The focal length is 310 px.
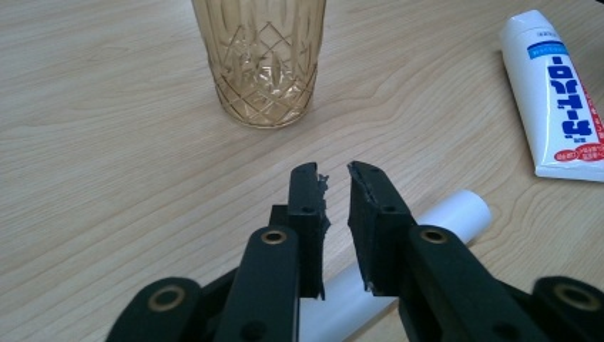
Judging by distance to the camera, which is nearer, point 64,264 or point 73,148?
point 64,264

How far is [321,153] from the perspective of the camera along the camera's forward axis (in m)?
0.210

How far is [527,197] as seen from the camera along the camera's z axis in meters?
0.199

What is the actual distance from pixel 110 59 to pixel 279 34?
17.8 cm

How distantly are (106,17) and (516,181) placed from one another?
14.58 inches

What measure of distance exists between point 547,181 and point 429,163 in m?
0.080

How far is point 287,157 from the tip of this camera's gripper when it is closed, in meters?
0.097

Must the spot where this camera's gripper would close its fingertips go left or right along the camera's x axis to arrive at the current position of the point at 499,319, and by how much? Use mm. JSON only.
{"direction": "right", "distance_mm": 21}

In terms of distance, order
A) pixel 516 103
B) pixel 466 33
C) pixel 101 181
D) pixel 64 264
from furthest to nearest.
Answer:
1. pixel 466 33
2. pixel 516 103
3. pixel 101 181
4. pixel 64 264

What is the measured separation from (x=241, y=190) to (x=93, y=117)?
0.125 m

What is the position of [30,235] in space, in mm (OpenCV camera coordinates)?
(-148, 35, 167)

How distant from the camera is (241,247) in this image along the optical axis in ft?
0.557

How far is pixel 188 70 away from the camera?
0.827 feet

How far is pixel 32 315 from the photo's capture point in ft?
0.478

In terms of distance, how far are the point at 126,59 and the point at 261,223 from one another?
0.191 m

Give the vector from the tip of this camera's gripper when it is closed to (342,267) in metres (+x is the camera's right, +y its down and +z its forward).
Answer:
(0.012, 0.044, 0.053)

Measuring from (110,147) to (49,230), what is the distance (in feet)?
0.199

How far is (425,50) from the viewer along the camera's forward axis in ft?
0.937

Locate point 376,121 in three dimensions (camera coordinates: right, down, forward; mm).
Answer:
(55, -37, 230)

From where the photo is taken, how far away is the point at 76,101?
0.226 m

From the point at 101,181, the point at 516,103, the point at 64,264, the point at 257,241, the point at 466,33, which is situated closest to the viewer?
the point at 257,241

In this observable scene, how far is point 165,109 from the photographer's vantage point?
226 mm

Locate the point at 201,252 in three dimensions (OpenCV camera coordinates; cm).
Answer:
(-5.5, 4.4, 16.7)

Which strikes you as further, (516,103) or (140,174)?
(516,103)

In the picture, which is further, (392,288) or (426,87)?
(426,87)

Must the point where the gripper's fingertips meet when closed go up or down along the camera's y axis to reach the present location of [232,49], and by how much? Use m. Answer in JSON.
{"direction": "up", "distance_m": 0.075}

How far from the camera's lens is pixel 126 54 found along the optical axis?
0.259 metres
